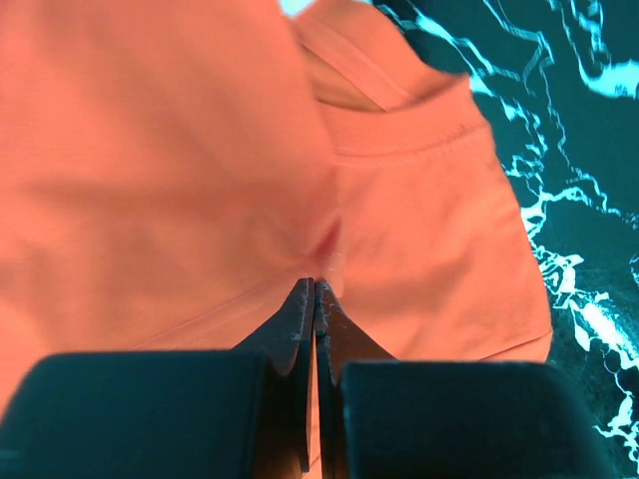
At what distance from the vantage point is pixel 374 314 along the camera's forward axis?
172 mm

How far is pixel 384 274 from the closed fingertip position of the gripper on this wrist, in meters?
0.039

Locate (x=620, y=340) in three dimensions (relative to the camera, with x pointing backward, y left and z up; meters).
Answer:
(-0.203, -0.158, -0.052)

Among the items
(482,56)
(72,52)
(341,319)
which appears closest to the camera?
(341,319)

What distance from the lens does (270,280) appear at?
16.6 centimetres

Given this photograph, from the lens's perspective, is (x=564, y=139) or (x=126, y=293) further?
(x=564, y=139)

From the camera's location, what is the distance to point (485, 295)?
0.577 ft

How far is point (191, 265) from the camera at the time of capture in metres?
0.162

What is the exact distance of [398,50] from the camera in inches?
6.24

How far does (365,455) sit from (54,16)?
18.1 cm

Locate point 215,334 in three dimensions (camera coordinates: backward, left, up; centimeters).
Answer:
(-16.6, 4.5, -3.9)

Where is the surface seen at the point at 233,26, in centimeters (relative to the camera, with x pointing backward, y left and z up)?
(-14.8, 3.4, 8.3)

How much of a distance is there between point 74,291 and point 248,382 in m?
0.151

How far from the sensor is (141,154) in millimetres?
155

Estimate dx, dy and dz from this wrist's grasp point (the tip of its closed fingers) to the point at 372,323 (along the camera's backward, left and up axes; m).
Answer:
(-0.023, -0.025, -0.016)

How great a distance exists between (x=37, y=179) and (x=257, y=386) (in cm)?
15.8

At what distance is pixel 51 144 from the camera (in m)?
0.149

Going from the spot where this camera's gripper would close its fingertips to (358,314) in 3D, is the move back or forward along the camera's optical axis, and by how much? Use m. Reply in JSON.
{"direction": "forward", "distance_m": 0.023}

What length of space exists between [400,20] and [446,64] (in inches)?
1.09

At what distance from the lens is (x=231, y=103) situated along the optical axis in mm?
155

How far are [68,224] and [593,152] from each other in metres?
0.237

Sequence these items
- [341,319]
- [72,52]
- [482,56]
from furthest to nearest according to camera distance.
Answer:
[482,56], [72,52], [341,319]

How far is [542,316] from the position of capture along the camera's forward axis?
181 mm

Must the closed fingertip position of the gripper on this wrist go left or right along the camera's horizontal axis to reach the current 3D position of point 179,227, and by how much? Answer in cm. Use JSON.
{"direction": "left", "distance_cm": 5.6}

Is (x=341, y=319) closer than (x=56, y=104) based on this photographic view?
Yes

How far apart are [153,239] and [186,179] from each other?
0.092 feet
